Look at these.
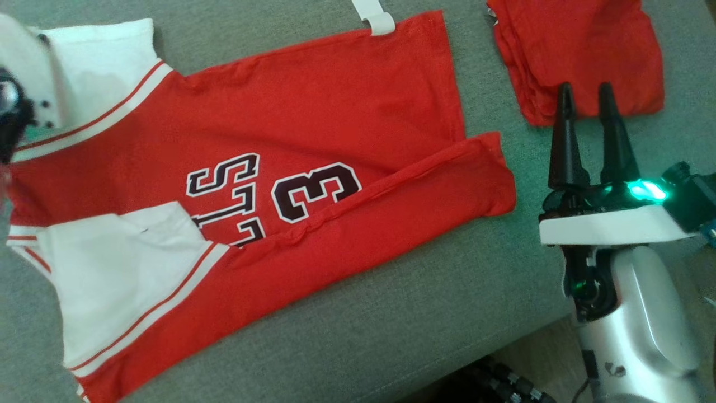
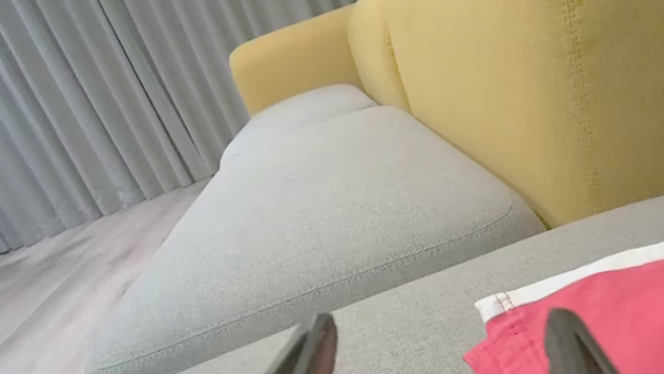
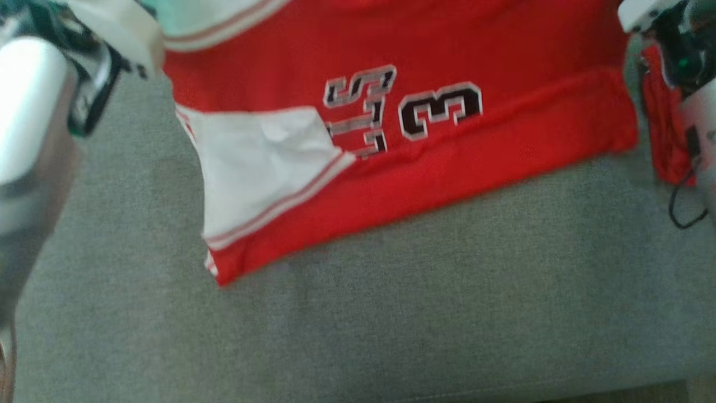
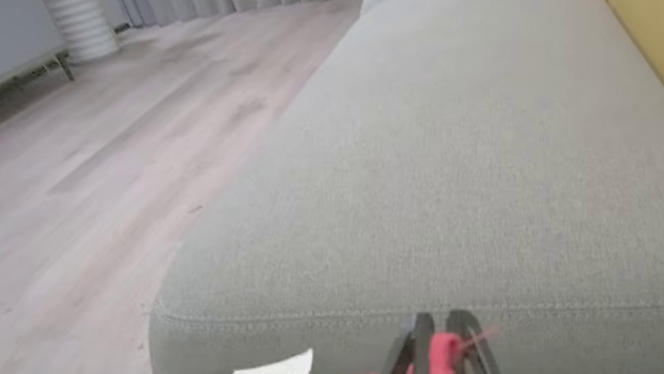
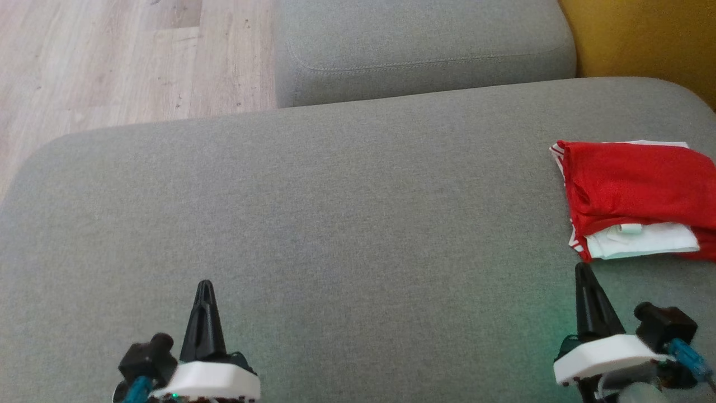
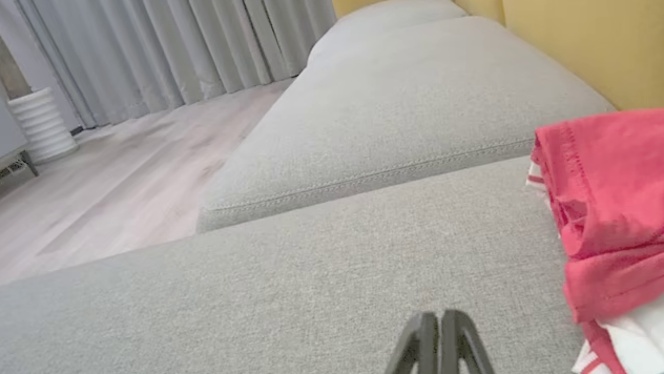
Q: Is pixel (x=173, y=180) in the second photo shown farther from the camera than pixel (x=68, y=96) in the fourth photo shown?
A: Yes
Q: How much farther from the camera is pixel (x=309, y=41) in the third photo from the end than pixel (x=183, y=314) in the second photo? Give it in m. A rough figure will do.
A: 2.0
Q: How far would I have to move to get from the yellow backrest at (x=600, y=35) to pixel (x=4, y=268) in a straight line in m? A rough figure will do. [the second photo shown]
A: 3.6
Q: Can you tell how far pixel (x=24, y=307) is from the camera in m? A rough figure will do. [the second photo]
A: 2.3
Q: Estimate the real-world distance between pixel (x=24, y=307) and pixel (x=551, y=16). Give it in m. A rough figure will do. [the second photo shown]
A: 2.4
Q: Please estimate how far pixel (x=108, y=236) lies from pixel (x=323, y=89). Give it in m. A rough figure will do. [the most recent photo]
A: 1.1
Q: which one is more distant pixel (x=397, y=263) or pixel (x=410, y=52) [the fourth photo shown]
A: pixel (x=410, y=52)
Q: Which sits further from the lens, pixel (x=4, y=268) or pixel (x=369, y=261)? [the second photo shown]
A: pixel (x=4, y=268)
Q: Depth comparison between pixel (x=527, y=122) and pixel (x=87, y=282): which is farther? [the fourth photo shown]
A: pixel (x=87, y=282)
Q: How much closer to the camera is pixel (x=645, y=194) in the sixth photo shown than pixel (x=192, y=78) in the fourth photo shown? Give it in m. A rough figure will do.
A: 2.3
